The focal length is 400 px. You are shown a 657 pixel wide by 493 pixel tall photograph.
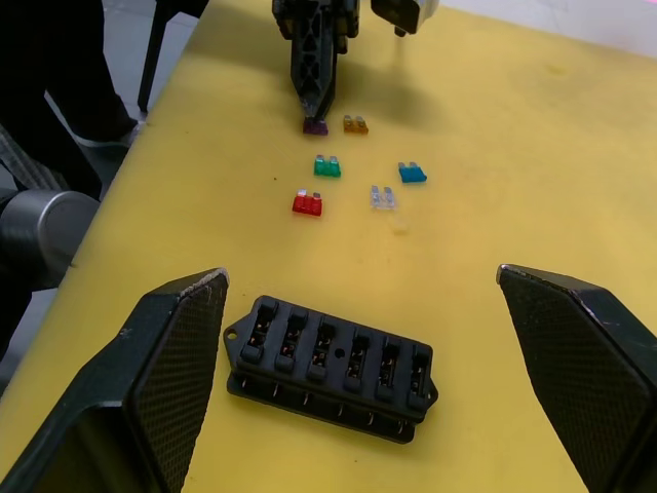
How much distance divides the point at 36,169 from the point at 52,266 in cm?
63.6

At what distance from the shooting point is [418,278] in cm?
24.0

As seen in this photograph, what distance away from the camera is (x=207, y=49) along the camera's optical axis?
12.36 inches

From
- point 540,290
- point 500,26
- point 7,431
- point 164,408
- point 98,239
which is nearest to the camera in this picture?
point 164,408

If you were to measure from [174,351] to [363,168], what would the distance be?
22.8 centimetres

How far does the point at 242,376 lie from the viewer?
18.5cm

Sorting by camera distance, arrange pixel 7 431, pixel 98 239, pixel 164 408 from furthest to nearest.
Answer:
pixel 98 239 → pixel 7 431 → pixel 164 408

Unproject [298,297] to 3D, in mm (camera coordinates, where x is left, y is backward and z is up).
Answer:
(18, -221, -29)

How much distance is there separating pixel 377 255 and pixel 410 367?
7.8 centimetres

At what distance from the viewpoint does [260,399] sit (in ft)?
0.611

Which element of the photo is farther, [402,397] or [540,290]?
[402,397]

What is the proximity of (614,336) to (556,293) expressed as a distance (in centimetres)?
1.5

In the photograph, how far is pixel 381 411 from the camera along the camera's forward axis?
177 mm

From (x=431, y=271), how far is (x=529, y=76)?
0.798 feet

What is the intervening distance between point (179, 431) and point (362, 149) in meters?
0.245

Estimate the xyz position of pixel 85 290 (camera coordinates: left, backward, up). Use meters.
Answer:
(0.124, -0.200, -0.023)

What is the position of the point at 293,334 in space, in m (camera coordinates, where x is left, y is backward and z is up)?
(0.018, -0.187, -0.042)

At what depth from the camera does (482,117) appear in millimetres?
327

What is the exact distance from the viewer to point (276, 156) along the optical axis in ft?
0.887

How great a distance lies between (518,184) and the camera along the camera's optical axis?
29.4cm

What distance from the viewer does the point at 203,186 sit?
24.7 cm

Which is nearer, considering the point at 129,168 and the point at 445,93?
the point at 129,168
